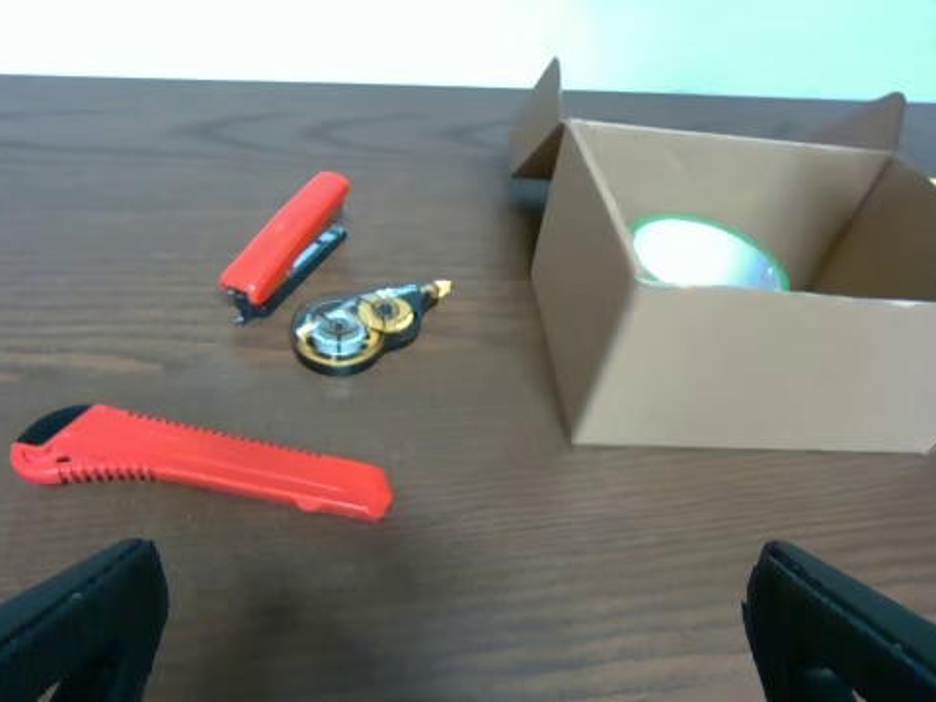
required lateral move for the box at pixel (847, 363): Right.
the box depth estimate: 267 mm.
